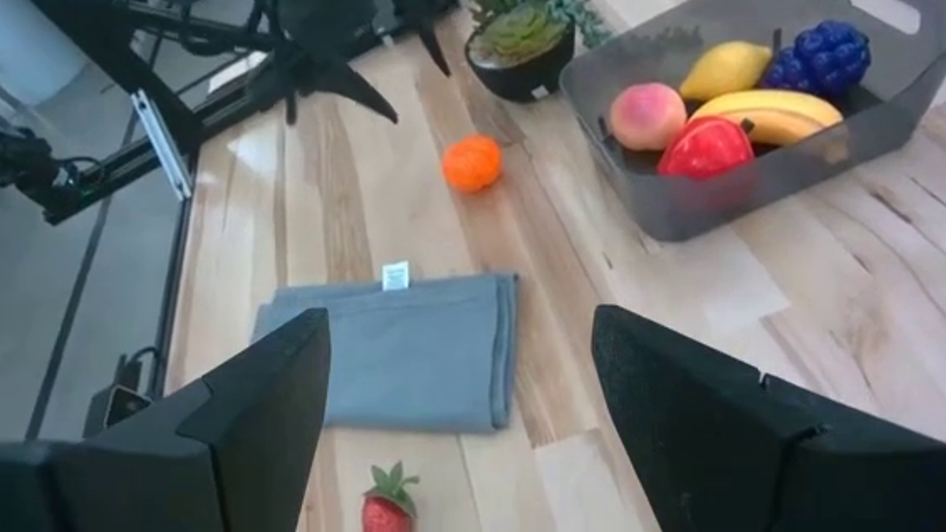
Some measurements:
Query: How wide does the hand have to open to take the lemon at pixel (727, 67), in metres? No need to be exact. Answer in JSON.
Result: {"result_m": 0.04}
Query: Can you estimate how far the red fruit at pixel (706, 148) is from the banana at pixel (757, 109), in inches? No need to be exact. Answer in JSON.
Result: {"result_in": 2}
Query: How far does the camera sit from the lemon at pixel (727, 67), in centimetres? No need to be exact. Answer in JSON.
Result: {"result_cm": 39}
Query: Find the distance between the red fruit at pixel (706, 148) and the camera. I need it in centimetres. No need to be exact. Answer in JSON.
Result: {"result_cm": 35}
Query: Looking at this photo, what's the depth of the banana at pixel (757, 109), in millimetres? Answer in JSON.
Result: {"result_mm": 365}
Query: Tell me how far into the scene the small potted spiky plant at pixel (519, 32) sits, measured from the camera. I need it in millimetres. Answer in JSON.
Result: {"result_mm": 469}
